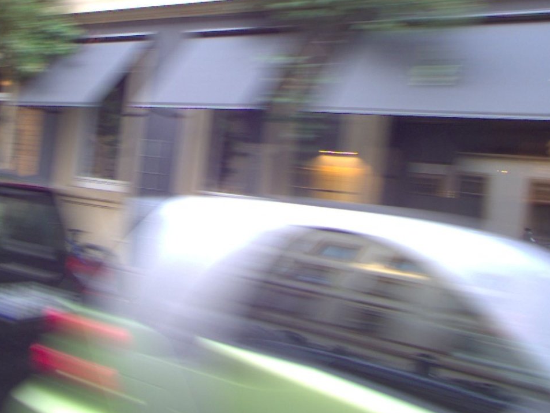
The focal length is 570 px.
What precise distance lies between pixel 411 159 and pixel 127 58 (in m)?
3.75

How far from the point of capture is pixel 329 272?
2247 mm

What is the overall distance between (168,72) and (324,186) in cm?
261

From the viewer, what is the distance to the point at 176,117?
6.99 meters

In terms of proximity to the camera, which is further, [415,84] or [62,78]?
[62,78]

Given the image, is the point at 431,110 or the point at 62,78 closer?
the point at 431,110

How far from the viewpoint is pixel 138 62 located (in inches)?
302

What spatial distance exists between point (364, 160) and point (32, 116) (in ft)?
17.4

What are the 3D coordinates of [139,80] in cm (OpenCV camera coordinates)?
(-185, -166, 764)

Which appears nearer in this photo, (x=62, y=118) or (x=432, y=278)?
(x=432, y=278)

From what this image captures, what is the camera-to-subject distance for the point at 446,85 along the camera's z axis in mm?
5304

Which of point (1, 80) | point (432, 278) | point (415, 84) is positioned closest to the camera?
point (432, 278)

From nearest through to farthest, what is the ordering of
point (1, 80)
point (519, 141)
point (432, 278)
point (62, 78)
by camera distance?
point (432, 278), point (62, 78), point (1, 80), point (519, 141)

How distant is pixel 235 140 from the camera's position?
12.8m

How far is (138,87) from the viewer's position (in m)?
7.63

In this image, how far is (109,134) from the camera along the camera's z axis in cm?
946

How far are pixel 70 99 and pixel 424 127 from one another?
426 centimetres

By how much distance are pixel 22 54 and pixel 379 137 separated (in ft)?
15.5

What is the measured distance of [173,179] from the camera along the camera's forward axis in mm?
7273

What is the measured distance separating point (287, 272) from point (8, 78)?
7075mm

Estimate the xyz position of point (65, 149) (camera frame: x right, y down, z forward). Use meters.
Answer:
(-3.11, -0.81, 8.16)

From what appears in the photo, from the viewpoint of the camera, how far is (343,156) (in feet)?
20.8

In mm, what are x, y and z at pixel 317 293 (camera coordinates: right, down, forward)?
(202, 407, 2796)
